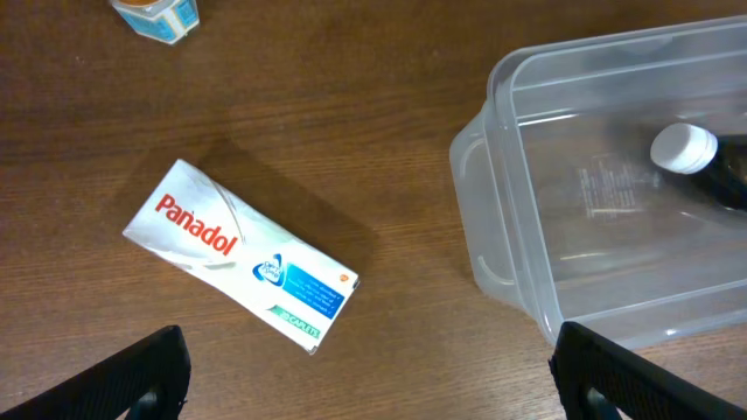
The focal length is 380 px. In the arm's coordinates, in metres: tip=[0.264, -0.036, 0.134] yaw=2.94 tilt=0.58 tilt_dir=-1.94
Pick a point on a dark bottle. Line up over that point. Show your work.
Dark bottle: at (702, 156)
Spot straight below the gripper: (350, 295)
Gap right in the image ~ 0.224 m
Gap up in the image ~ 0.086 m
Image right, in the arm's axes = (cos(yaw), sin(yaw)) = (cos(2.94), sin(2.94)) = (-0.980, 0.200)
Image up, in the arm's axes = (-sin(yaw), cos(yaw)) = (-0.200, -0.980)
Move = gap right * image right + gap up * image up = 0.224 * (-0.980, 0.200) + 0.086 * (-0.200, -0.980) = (-0.237, -0.039) m
Target = tip + move = (0.264, -0.036) + (-0.237, -0.039) = (0.027, -0.075) m
Distance to move = sqrt((-0.237)**2 + (-0.039)**2) = 0.240 m
Already lined up (within 0.02 m)? 0.240 >= 0.02, so no
